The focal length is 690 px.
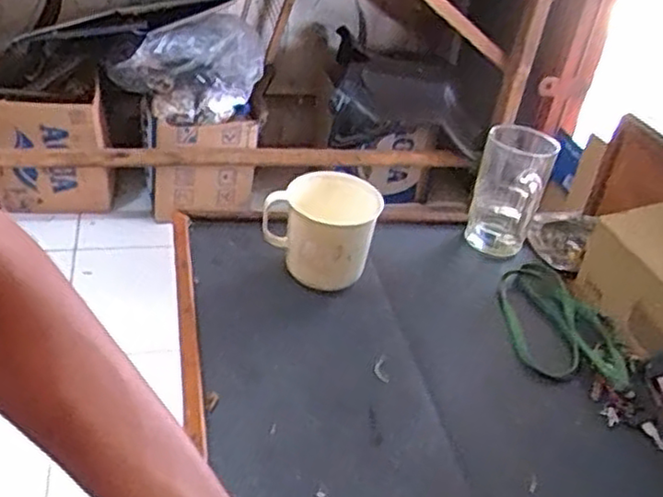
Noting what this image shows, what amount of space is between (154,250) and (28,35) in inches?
25.97

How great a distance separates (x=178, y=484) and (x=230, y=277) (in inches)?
13.78

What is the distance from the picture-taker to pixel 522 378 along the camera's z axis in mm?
618

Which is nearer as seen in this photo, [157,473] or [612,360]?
[157,473]

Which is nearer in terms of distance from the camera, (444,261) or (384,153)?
(444,261)

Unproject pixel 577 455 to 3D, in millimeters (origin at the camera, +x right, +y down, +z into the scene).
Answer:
(191, 160, 546)

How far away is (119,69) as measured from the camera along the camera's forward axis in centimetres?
174.7

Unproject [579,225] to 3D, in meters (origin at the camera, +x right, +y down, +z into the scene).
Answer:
(0.284, -0.027, 0.797)

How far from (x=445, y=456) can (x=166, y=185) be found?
4.621 ft

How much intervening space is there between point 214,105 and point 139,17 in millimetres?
289

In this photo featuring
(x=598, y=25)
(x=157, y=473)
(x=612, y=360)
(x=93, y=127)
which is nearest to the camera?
(x=157, y=473)

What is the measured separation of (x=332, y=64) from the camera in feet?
6.49

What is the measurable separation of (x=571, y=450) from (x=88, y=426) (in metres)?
0.38

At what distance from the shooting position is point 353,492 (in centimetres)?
51.6

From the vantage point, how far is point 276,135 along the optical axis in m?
2.10

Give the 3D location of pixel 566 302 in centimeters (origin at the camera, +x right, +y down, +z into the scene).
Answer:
(23.0, 5.3, 68.4)

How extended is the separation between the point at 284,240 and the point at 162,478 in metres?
0.36

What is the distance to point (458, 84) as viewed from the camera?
5.859 ft

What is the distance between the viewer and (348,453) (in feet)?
1.77

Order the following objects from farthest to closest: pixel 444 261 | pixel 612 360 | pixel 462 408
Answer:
pixel 444 261
pixel 612 360
pixel 462 408

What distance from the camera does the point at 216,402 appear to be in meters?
0.57

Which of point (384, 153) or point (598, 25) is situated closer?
point (598, 25)

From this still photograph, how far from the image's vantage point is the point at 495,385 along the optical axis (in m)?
0.61
